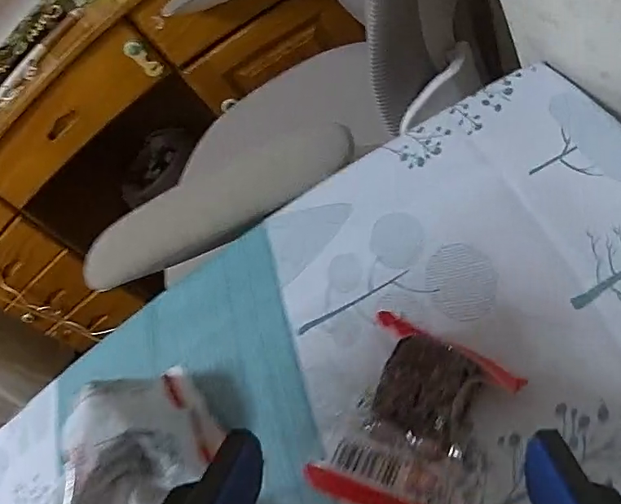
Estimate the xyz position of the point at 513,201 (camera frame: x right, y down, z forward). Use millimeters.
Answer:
(101, -27, 236)

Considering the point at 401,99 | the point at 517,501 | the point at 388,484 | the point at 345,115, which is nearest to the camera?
the point at 517,501

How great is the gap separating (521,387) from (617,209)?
98 mm

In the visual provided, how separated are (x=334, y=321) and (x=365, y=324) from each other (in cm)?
1.8

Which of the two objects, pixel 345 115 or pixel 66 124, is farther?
pixel 66 124

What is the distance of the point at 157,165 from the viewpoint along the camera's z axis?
1.431 m

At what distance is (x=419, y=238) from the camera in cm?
25.4

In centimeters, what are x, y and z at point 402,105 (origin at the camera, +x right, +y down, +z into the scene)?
(7.3, -12.3, 39.8)

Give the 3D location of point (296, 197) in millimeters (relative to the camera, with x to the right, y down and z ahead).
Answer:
(-10, -35, 323)

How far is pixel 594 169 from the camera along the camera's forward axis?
0.722ft

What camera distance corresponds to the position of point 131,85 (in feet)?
2.873

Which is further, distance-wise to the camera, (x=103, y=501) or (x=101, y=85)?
(x=101, y=85)

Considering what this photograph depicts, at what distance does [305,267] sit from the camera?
285 millimetres

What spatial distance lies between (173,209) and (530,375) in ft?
0.885

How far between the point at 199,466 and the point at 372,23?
0.305 metres

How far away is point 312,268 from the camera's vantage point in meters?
0.281

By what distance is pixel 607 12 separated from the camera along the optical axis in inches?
8.00

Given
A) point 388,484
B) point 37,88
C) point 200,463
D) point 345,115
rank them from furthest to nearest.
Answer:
1. point 37,88
2. point 345,115
3. point 200,463
4. point 388,484

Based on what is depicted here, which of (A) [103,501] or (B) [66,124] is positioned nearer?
(A) [103,501]

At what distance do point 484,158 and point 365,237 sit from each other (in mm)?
79

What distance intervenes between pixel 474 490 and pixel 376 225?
15.0cm

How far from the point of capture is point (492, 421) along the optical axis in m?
0.187

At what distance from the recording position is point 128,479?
0.220m
